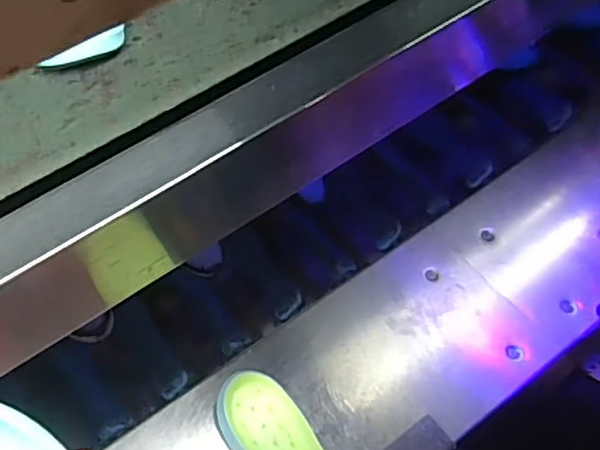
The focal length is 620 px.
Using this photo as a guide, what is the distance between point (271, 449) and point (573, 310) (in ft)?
1.472

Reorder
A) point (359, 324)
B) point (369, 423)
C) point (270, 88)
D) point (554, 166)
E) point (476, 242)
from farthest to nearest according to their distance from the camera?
1. point (554, 166)
2. point (476, 242)
3. point (359, 324)
4. point (369, 423)
5. point (270, 88)

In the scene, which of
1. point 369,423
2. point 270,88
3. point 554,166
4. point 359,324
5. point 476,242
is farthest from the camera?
point 554,166

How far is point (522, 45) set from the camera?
41.18 inches

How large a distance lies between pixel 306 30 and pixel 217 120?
11.0 cm

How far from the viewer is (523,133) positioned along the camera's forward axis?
1.089 meters

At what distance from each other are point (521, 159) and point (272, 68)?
70.3cm

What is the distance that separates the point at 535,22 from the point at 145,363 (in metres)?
0.773

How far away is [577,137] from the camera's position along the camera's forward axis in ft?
3.480

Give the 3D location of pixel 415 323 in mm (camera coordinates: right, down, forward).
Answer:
(146, 129, 815)

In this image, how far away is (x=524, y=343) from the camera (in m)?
0.830

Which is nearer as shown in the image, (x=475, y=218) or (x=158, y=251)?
(x=158, y=251)

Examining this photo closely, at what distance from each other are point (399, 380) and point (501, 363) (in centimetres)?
14.0

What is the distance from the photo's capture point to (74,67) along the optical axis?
1.422ft

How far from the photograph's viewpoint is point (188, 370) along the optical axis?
798mm

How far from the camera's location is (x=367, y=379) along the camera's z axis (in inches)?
30.00

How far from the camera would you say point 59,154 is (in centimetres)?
39.1

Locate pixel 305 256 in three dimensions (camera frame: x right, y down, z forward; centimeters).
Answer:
(0.6, 4.8, 93.1)

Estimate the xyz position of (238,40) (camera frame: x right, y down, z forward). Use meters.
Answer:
(-0.046, -0.132, 0.461)

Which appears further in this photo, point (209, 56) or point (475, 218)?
point (475, 218)

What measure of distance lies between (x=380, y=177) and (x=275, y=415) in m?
0.456

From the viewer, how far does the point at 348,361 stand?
2.538 feet
